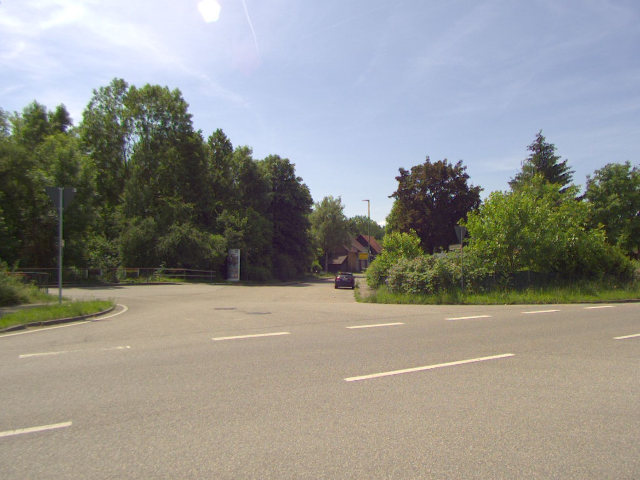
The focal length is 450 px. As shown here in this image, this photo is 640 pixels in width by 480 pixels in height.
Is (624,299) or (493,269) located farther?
(493,269)

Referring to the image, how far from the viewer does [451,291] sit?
18346mm

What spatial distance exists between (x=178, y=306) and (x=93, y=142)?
140 ft

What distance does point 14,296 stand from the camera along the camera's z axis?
1705cm

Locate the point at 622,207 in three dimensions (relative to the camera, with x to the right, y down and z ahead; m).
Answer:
(42.89, -4.42, 63.25)

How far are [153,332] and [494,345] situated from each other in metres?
6.34

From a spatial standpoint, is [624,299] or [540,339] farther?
[624,299]

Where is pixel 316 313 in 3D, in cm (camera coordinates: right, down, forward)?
(-9, 187, 1195)

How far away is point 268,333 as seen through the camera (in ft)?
28.8

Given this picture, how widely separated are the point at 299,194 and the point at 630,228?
157 feet

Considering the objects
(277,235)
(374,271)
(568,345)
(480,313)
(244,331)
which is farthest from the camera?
(277,235)

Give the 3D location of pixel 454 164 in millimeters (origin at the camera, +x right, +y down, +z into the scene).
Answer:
(13916, -7484, 46888)

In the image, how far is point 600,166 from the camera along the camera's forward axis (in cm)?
6549

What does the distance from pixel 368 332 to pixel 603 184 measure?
6913 centimetres

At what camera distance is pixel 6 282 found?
17.5 m

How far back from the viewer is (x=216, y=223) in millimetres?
42901

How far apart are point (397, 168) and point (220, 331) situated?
144 ft

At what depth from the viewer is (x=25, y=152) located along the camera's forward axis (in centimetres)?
3286

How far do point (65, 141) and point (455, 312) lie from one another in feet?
113

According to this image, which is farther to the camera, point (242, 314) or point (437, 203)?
point (437, 203)

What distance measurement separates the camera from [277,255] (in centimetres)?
5154

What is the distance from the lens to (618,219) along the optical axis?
6175cm

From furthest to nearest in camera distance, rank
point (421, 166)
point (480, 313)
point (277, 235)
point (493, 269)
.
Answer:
point (277, 235)
point (421, 166)
point (493, 269)
point (480, 313)
